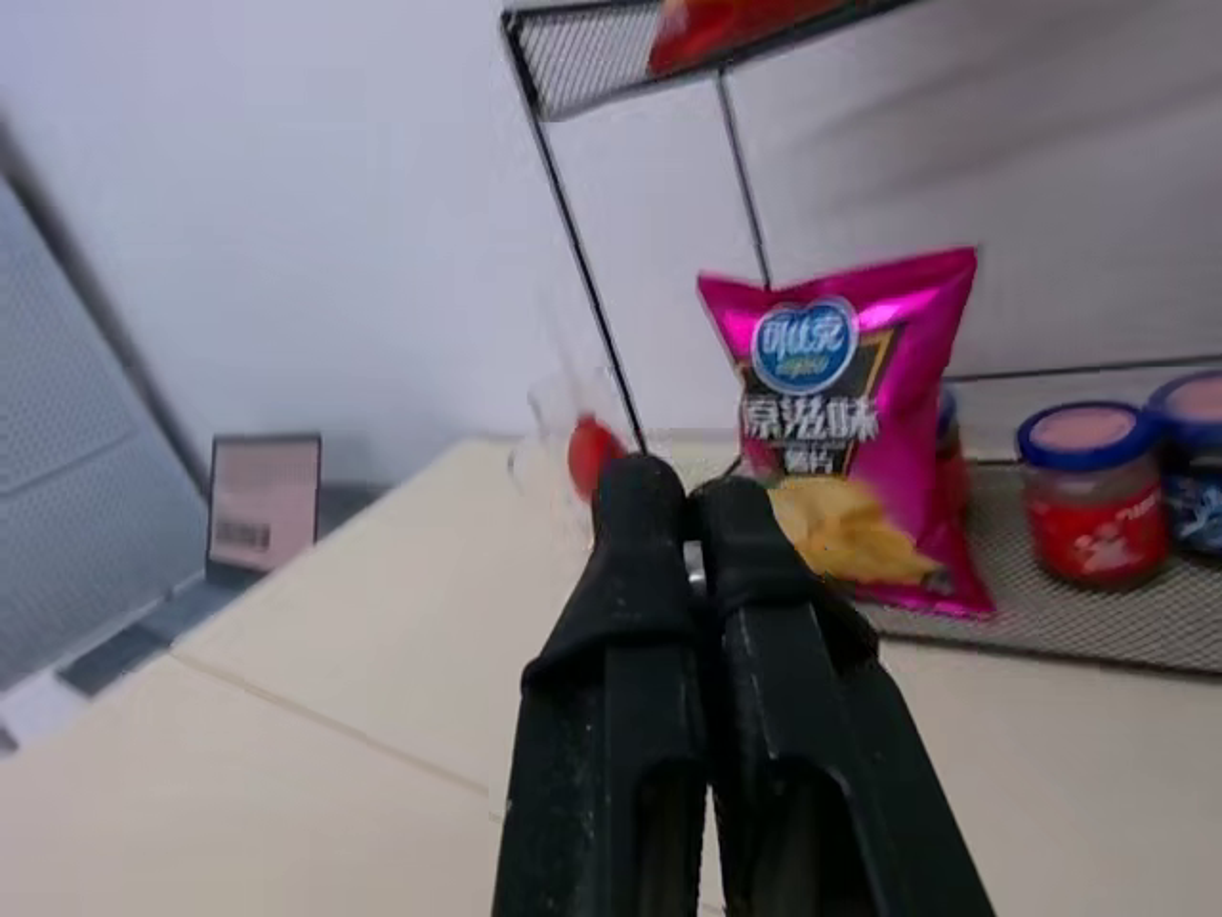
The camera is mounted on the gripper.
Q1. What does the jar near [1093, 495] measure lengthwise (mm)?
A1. 92 mm.

